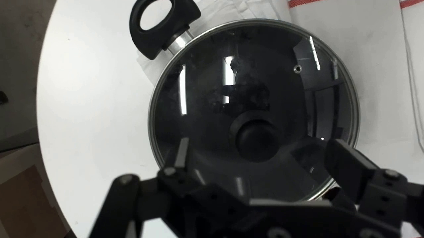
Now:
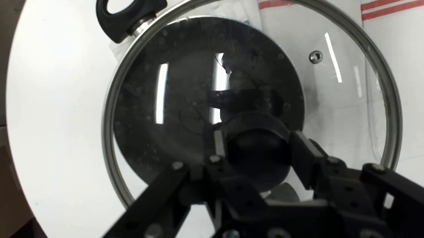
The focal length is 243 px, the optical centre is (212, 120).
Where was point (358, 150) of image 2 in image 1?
[402, 144]
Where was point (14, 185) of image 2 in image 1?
[47, 203]
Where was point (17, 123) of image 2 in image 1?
[51, 145]
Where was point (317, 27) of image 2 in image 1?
[352, 20]
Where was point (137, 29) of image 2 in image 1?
[172, 44]
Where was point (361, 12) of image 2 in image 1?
[399, 0]
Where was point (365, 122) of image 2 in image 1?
[409, 114]
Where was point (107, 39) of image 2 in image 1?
[133, 54]
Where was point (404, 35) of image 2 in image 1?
out of view
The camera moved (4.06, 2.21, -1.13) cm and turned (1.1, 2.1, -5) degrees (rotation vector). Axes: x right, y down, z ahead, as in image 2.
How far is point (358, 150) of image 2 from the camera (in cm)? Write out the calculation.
Match in image 1: (402, 144)
Lens distortion: small
Without the rotation = (402, 144) rotated by (-1.1, -2.1, 5) degrees = (386, 164)
Parallax in x = 386 - 358 = 28 px
Pixels from centre = 386 - 212 = 174 px
Depth = (focal length * move right - pixels from centre * move ahead) / parallax = (243 * 4.06 - 174 * (-1.13)) / 28 = (986.58 - (-196.62)) / 28 = 1183.2 / 28 = 42.3 cm
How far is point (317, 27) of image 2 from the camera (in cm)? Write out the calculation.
Match in image 1: (352, 20)
Lens distortion: small
Without the rotation = (352, 20) rotated by (-1.1, -2.1, 5) degrees = (347, 39)
Parallax in x = 347 - 317 = 30 px
Pixels from centre = 347 - 212 = 135 px
Depth = (focal length * move right - pixels from centre * move ahead) / parallax = (243 * 4.06 - 135 * (-1.13)) / 30 = (986.58 - (-152.55)) / 30 = 1139.13 / 30 = 38.0 cm
